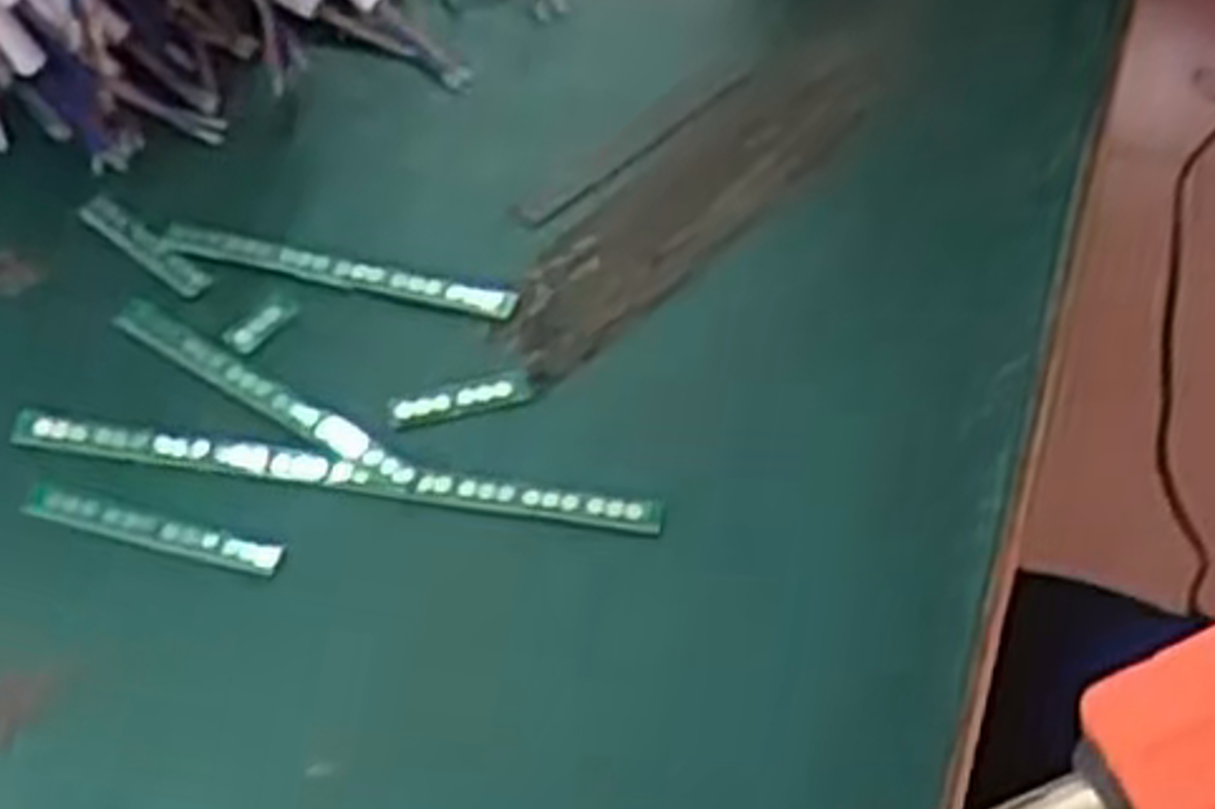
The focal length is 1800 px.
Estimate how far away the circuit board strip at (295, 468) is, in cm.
36.8
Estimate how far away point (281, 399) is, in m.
0.375
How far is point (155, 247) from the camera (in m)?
0.394
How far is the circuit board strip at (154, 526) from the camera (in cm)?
36.1
